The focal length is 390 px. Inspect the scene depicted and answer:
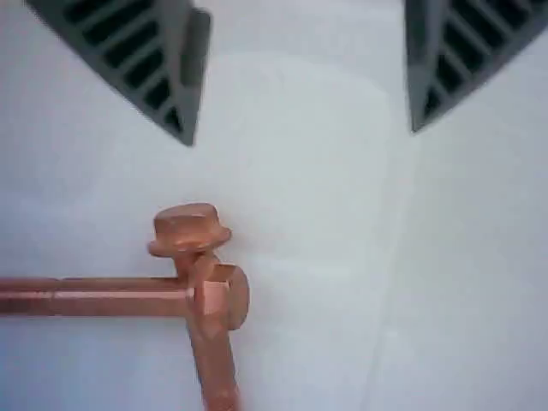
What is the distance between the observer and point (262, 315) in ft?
0.695

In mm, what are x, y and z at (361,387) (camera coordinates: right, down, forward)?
(45, 92, 197)

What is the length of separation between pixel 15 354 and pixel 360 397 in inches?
7.58

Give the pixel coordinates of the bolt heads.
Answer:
(190,229)

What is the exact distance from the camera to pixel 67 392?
21.1 cm

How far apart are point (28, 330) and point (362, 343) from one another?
0.617 ft

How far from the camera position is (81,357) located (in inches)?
8.48

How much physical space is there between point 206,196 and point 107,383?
11.5 centimetres

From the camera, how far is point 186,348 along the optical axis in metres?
0.211

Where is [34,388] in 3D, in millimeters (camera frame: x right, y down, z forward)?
(-132, 101, 213)

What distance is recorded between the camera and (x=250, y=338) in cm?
20.9

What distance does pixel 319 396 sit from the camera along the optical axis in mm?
198

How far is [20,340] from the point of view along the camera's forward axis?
22.1 centimetres

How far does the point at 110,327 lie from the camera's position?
218 millimetres
